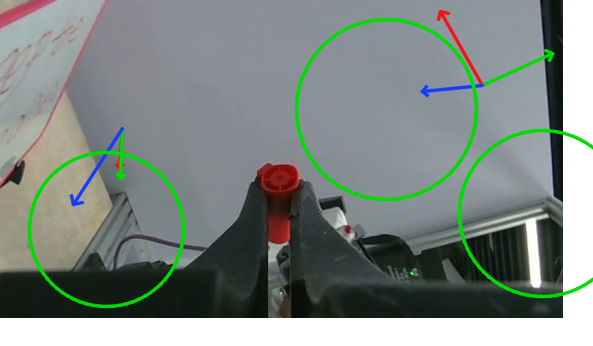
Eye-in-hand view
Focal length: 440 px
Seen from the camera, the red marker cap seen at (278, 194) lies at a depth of 129 millimeters.
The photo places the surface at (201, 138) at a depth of 920 millimeters.
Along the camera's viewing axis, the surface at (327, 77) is 880 millimeters out.
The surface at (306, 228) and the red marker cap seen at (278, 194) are 29 millimeters apart.
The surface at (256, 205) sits 118 millimeters from the camera.
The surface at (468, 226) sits 1027 millimeters from the camera.
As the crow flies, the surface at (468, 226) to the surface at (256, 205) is 1019 millimeters.
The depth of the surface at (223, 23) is 834 millimeters.
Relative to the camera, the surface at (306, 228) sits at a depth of 101 millimeters.
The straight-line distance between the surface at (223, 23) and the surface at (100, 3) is 336 millimeters.
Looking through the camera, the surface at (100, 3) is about 524 millimeters away.
